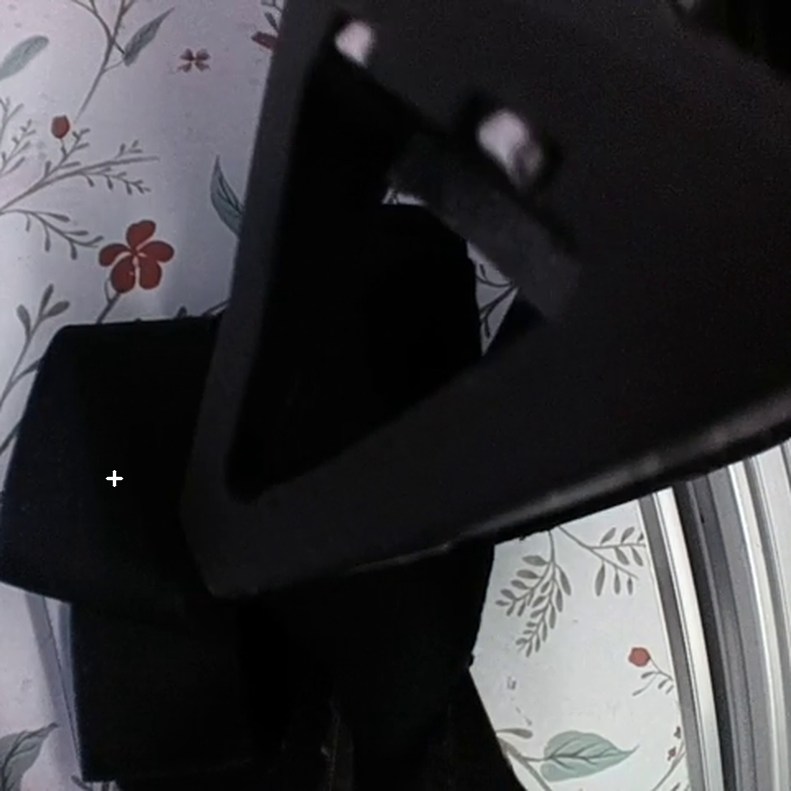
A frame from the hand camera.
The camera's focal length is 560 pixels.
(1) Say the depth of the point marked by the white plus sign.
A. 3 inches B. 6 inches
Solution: A.
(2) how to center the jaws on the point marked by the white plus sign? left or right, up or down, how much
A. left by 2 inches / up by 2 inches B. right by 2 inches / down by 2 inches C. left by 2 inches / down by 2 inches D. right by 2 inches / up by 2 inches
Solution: A.
